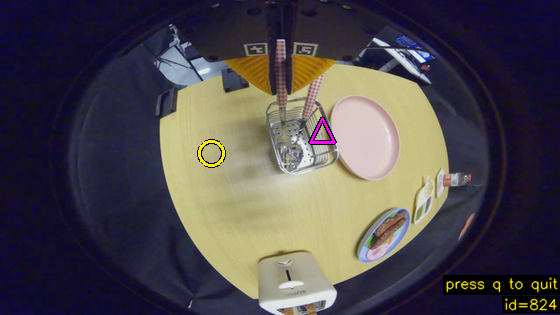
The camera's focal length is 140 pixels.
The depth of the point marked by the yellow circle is 25 centimeters.
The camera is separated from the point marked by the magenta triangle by 26 centimeters.
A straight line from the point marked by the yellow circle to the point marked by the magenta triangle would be 22 centimeters long.
